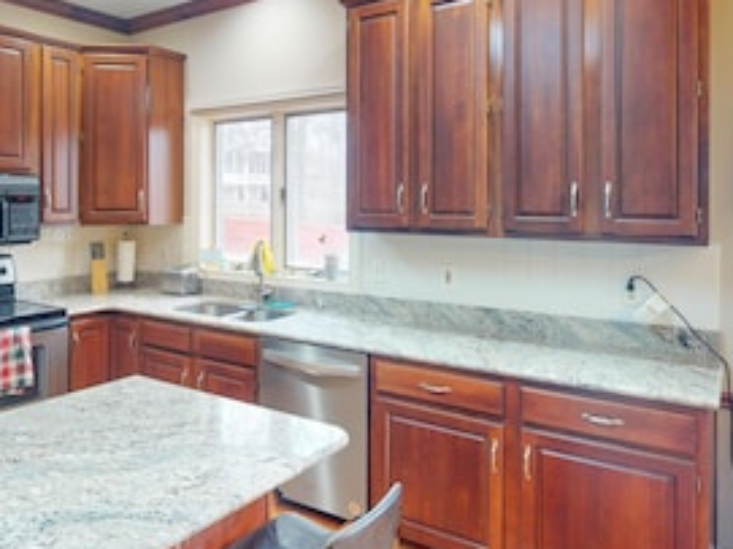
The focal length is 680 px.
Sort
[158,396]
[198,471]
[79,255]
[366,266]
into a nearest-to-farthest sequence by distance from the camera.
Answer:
[198,471] < [158,396] < [366,266] < [79,255]

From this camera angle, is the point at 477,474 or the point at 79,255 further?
the point at 79,255

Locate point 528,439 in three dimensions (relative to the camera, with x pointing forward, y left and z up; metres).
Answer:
(2.64, -0.59, -0.62)

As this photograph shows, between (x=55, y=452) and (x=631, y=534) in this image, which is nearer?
(x=55, y=452)

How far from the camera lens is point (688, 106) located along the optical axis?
8.33 feet

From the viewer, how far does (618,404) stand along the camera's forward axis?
8.14 ft

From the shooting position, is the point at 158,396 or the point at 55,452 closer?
the point at 55,452

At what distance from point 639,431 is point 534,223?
2.95 ft

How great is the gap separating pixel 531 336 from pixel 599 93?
43.6 inches

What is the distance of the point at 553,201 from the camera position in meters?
2.83

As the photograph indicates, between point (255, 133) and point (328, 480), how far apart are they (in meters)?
2.18

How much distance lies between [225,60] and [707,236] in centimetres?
285

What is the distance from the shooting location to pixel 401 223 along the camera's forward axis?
3.18 metres

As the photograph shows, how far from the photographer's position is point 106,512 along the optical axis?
124cm

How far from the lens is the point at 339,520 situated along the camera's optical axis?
10.5 ft

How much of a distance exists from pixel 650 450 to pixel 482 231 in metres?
1.07

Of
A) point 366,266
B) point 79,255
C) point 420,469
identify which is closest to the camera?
point 420,469

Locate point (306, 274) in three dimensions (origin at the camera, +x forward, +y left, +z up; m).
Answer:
(3.99, 0.37, 0.00)

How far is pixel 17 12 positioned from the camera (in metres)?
3.94

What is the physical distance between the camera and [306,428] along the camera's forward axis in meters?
1.77

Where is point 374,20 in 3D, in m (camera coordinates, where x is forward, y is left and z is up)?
(3.21, -0.02, 1.19)

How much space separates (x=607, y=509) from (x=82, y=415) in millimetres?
1823

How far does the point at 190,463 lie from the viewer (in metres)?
1.49
